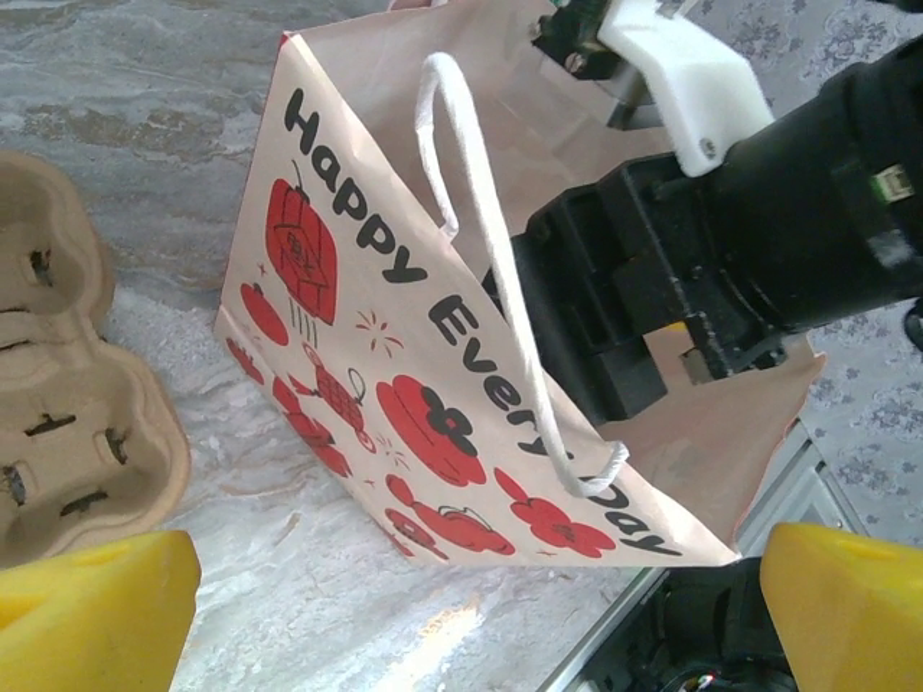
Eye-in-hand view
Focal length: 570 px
Looking at the gripper, is the bag at (361, 330) off to its left or its right?
Options: right | left
Answer:
left
how far ahead of the gripper tips is the bag at (361, 330) along its axis
Options: 0.13m | 0.52m | 0.26m | 1.07m
Answer:
0.13m
